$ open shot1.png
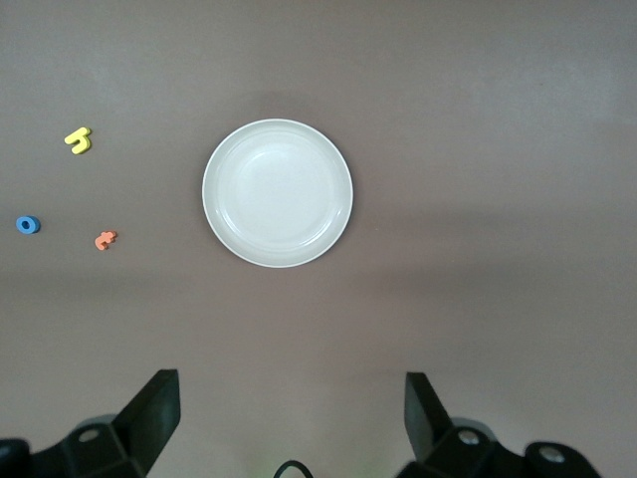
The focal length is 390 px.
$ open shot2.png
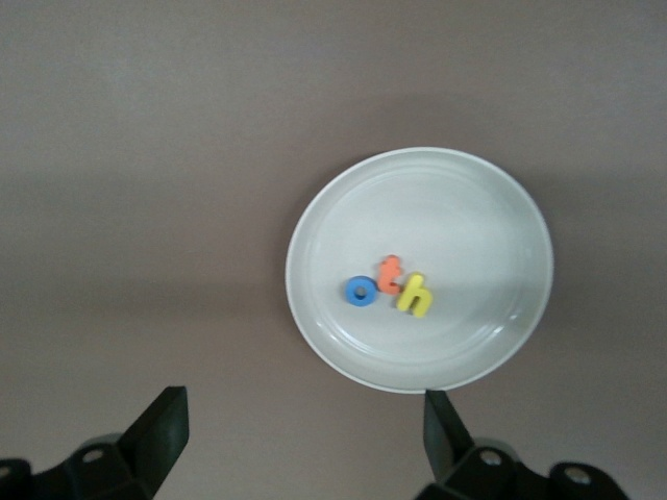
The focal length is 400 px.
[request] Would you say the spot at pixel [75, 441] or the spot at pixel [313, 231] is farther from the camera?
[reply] The spot at pixel [75, 441]
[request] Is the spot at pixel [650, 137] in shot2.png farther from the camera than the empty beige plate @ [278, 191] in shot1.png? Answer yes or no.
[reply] No
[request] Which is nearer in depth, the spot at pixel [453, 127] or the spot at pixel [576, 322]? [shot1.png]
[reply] The spot at pixel [453, 127]
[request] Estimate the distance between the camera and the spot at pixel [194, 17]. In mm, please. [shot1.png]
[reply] About 473 millimetres
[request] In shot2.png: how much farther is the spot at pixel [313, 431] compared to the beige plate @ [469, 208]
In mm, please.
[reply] About 76 millimetres
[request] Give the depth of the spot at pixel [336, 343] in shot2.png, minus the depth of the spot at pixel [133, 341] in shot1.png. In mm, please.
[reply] -247 millimetres
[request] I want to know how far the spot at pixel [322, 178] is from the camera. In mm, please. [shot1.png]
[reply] About 525 millimetres
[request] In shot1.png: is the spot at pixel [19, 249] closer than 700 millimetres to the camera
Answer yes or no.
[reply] Yes
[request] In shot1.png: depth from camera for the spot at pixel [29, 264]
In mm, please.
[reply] About 546 millimetres
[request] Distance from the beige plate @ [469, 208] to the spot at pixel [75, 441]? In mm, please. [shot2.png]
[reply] About 437 millimetres
